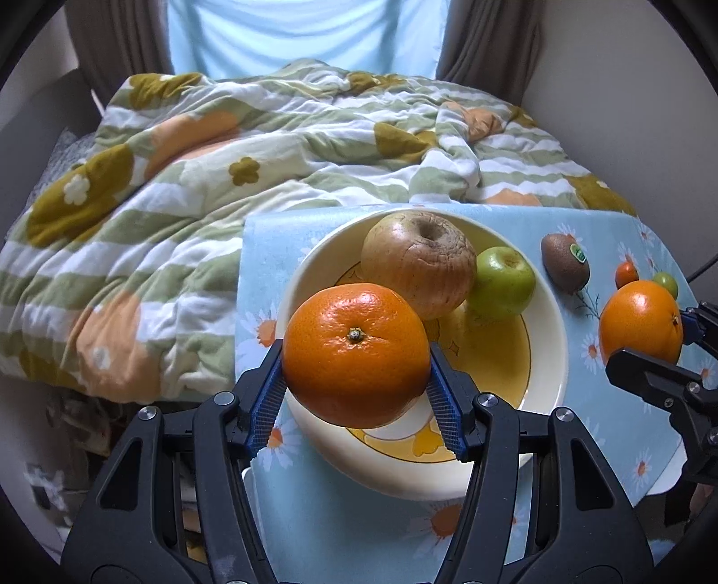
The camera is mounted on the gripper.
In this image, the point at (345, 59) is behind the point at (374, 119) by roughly 33 cm.
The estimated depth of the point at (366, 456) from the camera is 13 cm.
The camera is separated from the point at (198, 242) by 44 cm.
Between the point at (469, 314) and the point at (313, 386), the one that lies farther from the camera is the point at (469, 314).
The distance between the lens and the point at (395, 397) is 8 cm.
